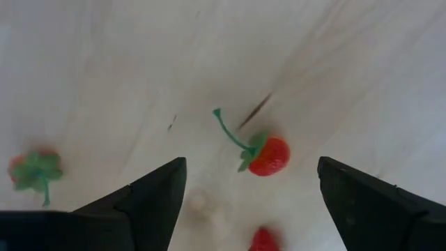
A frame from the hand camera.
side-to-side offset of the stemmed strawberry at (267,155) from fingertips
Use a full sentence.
To be in line with the stemmed strawberry at (267,155), the fingertips should slide 15 mm to the right.
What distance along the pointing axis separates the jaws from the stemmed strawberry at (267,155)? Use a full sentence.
The approach-axis offset between the TCP and the stemmed strawberry at (267,155) is 24 mm.
